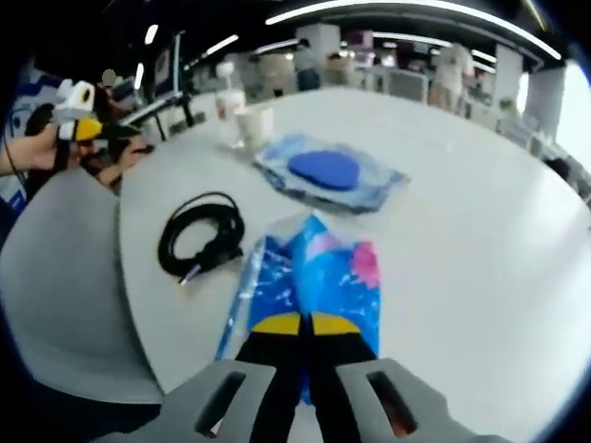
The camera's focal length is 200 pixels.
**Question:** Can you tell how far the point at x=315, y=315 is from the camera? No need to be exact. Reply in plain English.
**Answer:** Estimated at 10 centimeters.

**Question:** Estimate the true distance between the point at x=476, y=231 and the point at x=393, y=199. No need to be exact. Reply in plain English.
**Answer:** Somewhere around 11 centimeters.

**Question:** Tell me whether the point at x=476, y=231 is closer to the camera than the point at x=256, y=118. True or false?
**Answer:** True.

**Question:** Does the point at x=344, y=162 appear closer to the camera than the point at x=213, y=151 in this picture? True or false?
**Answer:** True.

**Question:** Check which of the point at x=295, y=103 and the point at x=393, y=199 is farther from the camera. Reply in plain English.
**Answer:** Probably the point at x=295, y=103.

